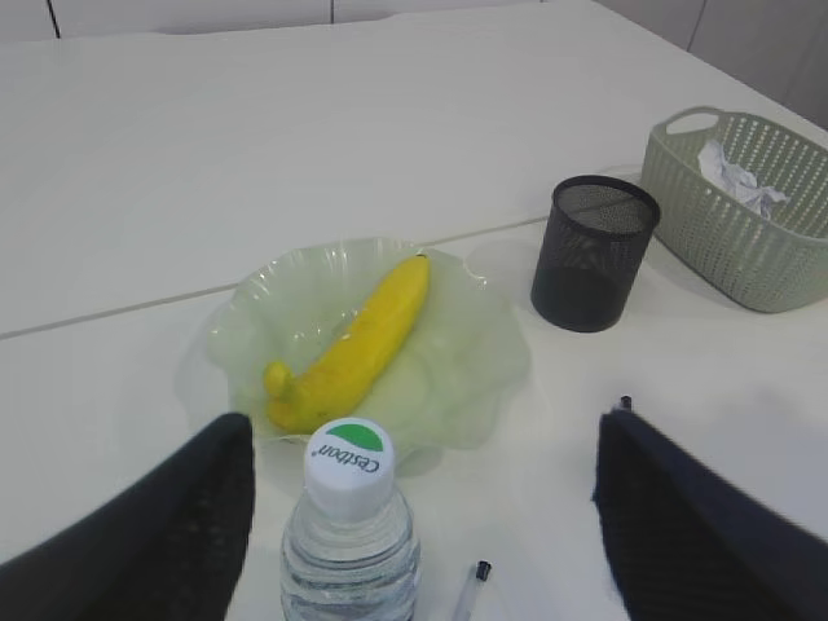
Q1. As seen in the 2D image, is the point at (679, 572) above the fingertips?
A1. No

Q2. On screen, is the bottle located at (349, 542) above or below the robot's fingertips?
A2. Below

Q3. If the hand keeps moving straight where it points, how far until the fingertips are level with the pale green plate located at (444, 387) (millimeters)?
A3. Around 310 millimeters

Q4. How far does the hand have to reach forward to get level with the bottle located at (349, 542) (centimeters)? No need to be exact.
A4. Around 8 centimeters

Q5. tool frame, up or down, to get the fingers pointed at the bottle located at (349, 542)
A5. Down

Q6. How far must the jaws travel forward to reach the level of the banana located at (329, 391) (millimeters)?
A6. Around 257 millimeters

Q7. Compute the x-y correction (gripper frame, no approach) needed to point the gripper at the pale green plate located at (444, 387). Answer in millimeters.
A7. Right: 17 millimeters / down: 163 millimeters

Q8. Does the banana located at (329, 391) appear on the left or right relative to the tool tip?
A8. Left

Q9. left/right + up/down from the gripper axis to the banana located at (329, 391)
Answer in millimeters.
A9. Left: 59 millimeters / down: 136 millimeters

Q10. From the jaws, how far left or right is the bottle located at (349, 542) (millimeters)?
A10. Left: 26 millimeters

